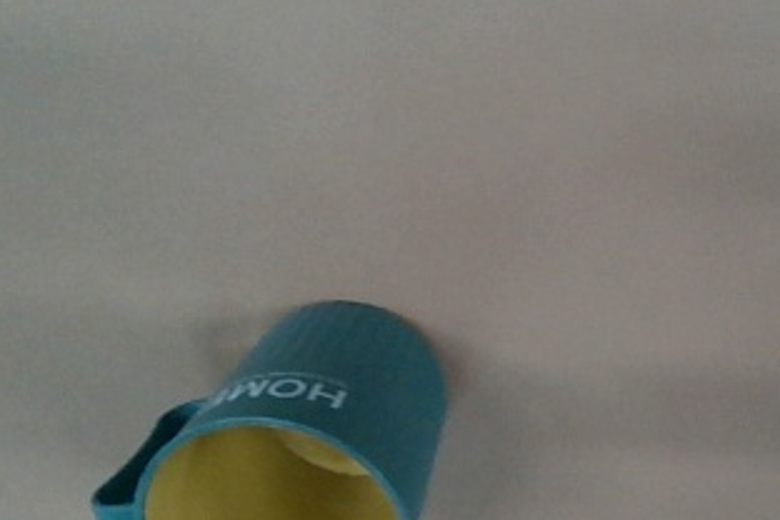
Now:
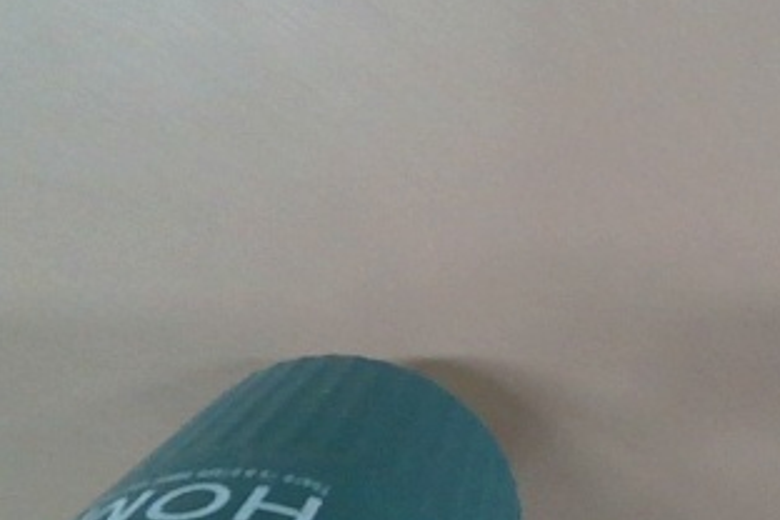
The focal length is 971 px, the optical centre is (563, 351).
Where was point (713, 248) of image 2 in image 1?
[500, 140]
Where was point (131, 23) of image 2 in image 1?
out of view
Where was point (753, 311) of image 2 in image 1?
[526, 184]
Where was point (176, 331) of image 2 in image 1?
[128, 167]
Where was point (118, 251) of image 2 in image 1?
[87, 108]
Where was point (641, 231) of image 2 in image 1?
[451, 124]
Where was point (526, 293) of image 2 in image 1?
[371, 160]
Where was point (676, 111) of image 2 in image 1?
[476, 42]
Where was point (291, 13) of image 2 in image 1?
out of view
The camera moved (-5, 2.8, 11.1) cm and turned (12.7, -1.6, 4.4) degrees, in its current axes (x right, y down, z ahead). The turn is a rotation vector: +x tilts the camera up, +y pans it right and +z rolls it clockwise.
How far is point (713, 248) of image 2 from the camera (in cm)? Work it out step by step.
In image 1: (500, 140)
Lens distortion: small
Without the rotation = (500, 140) rotated by (-12.7, 1.6, -4.4) degrees = (521, 363)
Disparity in x = 521 − 713 = -192 px
Pixels from centre = 521 − 563 = -42 px
Depth = (focal length × move right − pixels from centre × move ahead) ÷ disparity = (971 × (-5) − (-42) × 11.1) ÷ (-192) = (-4855 − (-466.2)) ÷ (-192) = -4388.8 ÷ (-192) = 22.9 cm
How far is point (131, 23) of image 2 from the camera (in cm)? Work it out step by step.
In image 1: out of view, so can't triangulate
Estimated depth ≈ 21.9 cm
